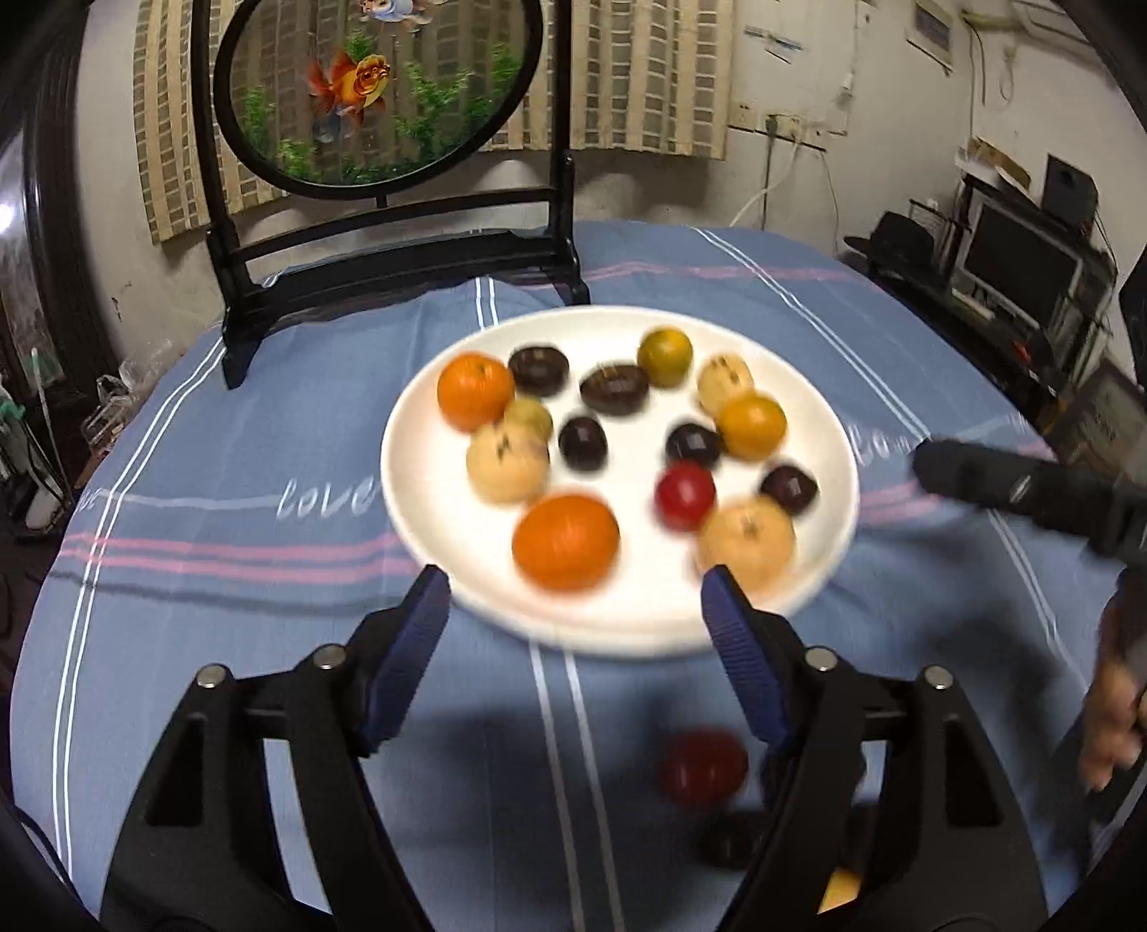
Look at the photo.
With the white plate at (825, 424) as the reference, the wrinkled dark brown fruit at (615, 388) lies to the left in the picture.
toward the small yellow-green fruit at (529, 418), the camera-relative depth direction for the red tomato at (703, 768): farther
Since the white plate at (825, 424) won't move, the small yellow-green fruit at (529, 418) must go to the right in the image to meet it.
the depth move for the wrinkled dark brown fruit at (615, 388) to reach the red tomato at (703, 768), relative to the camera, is closer
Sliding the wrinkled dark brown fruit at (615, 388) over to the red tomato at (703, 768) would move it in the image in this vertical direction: down.
